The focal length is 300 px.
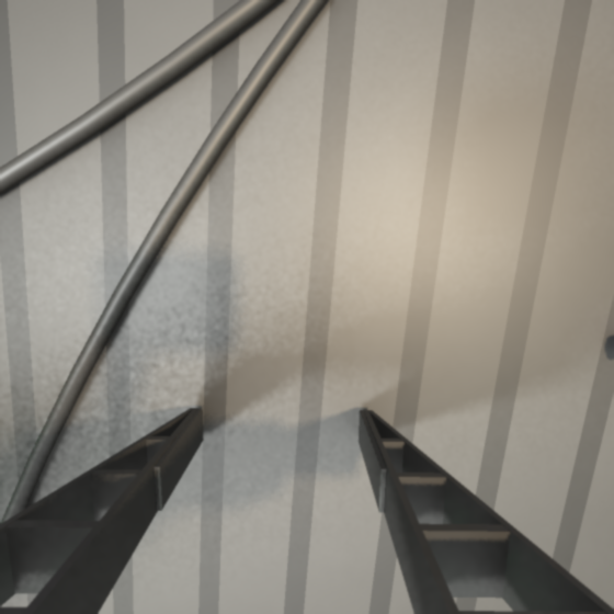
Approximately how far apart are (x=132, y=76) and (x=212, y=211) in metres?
0.05

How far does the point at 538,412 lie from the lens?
12.9cm

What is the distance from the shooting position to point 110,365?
12.6cm

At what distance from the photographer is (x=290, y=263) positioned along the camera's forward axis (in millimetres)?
120

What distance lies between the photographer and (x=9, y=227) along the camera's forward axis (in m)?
0.12

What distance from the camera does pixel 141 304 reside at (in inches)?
4.81

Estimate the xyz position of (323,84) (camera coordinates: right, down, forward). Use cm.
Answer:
(0.6, -8.1, 11.0)

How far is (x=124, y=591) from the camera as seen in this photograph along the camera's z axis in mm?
143

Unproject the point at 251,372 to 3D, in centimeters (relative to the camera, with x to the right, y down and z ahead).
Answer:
(-2.3, 2.7, 12.7)

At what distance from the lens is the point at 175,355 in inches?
4.94

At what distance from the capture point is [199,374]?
0.416 feet

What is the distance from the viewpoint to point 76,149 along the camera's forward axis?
11.3 centimetres

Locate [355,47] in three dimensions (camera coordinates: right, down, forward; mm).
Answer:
(17, -93, 108)
